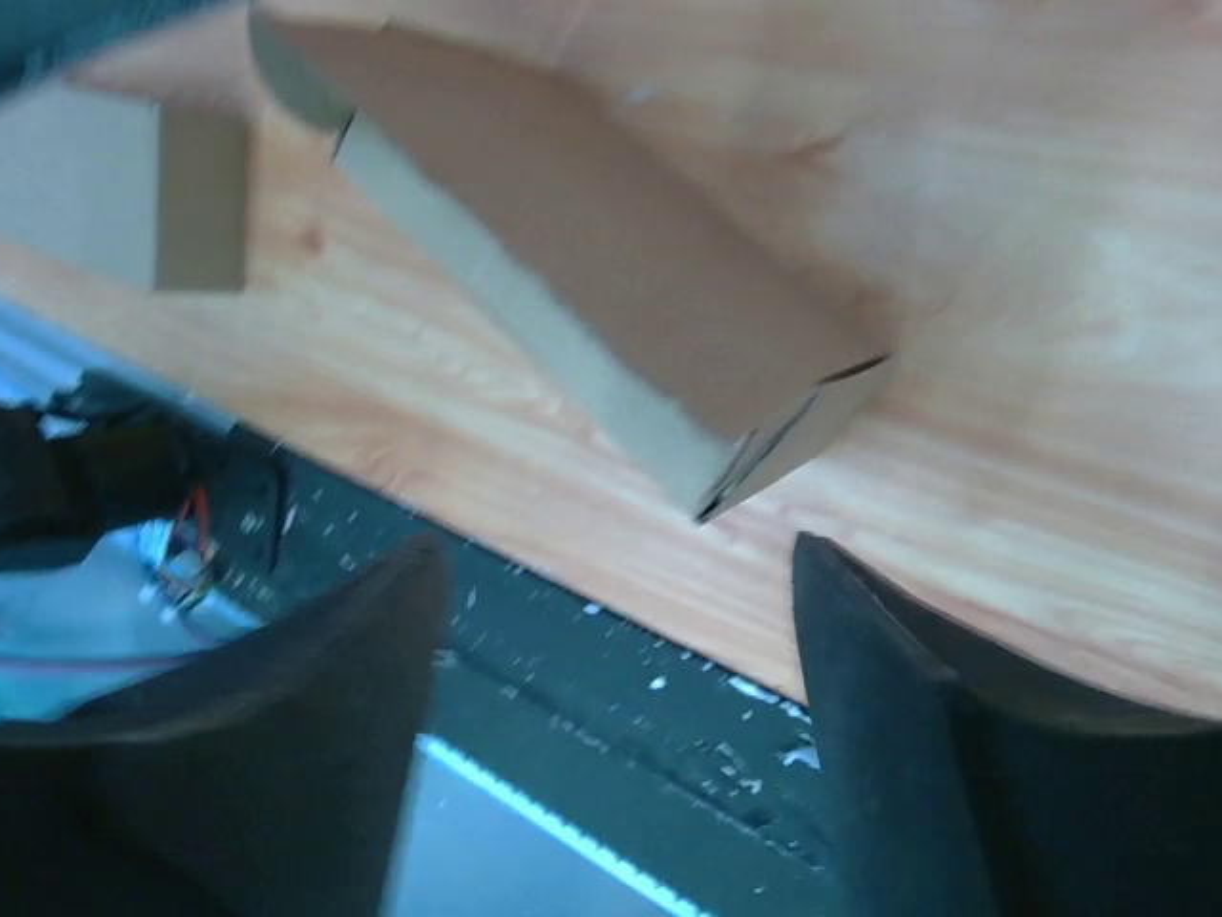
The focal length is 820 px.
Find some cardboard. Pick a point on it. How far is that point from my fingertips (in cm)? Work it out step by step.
Where the fingertips would meet: at (585, 553), depth ≈ 14.9 cm
Cardboard: at (111, 172), depth ≈ 40.9 cm
Forward = object depth - fingertip depth = 40.9 - 14.9 = 26.0 cm
Right of the fingertips ≈ -24.9 cm
Down from the fingertips ≈ -16.0 cm
Straight-line distance = √(forward² + right² + down²) = √(26.0² + (-24.9)² + (-16.0)²) = 39.4 cm
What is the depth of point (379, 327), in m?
0.41
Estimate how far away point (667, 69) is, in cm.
30.6
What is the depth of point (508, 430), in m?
0.38
